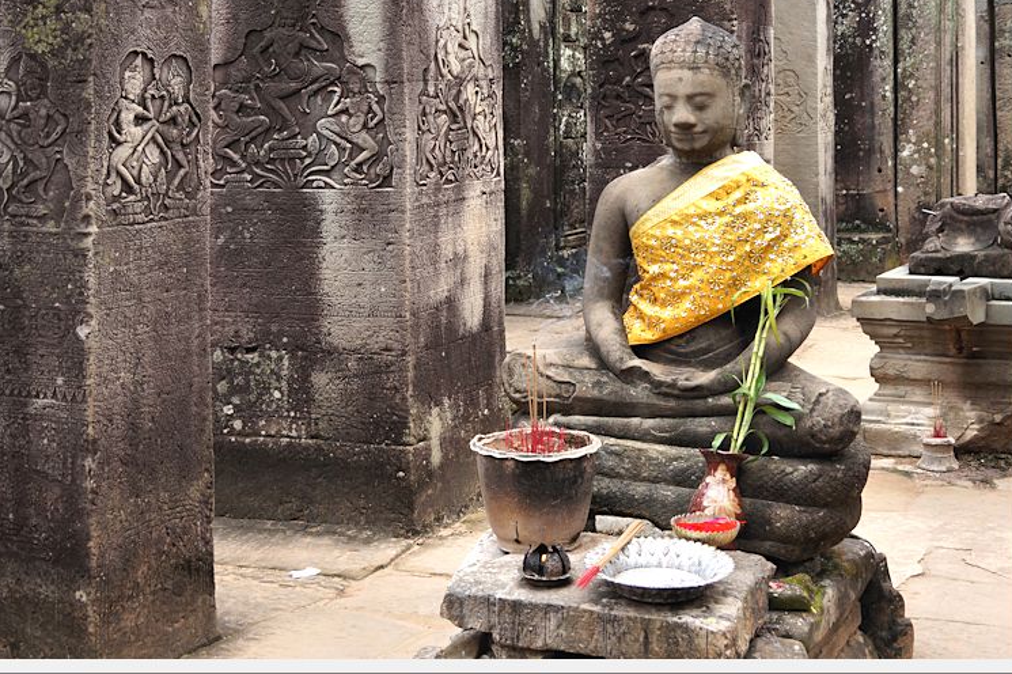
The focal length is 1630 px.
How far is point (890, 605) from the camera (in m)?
5.12
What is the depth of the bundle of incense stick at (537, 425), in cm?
457.0
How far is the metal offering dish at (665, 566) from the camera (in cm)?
430.5
